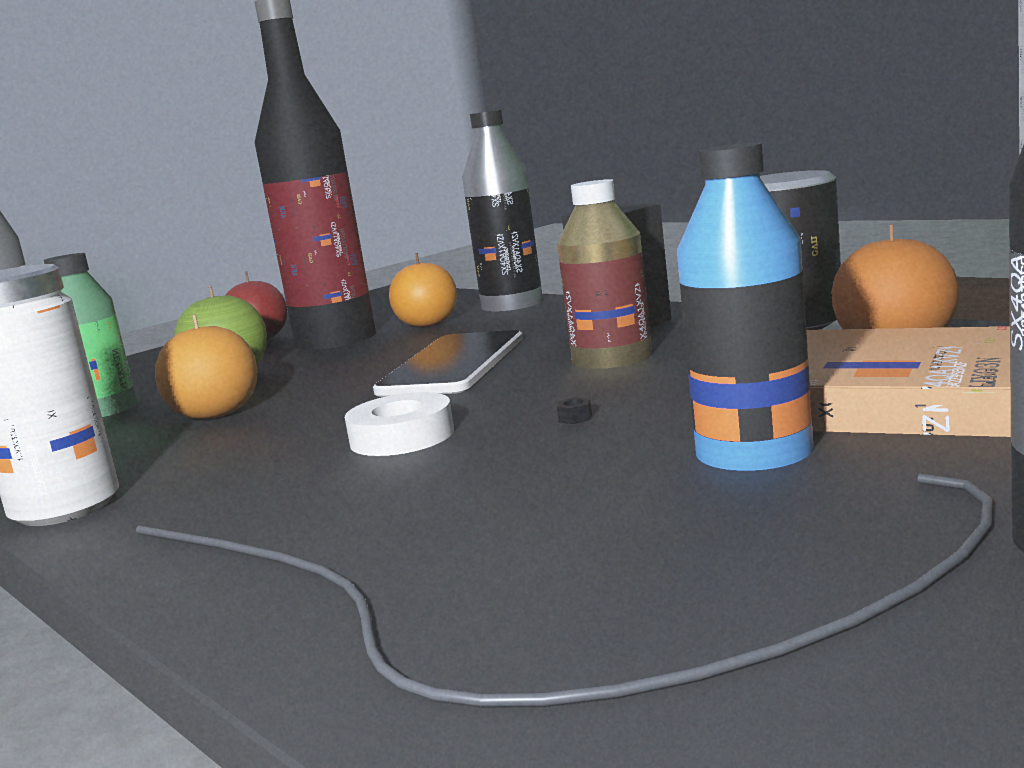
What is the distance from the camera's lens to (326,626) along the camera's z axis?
412 mm

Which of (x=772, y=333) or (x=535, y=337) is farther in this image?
(x=535, y=337)

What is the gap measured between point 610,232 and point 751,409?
244 mm

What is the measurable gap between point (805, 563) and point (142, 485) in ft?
1.309

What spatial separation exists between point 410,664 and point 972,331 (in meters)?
0.403

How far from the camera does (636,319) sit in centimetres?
72.8

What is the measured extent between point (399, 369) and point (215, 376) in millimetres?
137

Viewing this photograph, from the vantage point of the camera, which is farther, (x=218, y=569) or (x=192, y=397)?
(x=192, y=397)

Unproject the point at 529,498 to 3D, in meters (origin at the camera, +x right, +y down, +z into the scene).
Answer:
(0.009, 0.057, 0.514)

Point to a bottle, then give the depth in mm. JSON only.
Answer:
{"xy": [308, 197], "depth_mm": 891}

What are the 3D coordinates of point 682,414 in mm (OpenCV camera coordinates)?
(101, 18, 608)

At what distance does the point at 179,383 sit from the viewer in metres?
0.712

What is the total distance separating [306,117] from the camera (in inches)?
34.76

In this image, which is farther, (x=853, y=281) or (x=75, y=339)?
(x=853, y=281)

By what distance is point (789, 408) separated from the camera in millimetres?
503

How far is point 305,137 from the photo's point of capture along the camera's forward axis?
0.880 metres

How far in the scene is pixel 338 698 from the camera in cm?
36.0

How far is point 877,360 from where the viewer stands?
0.572m
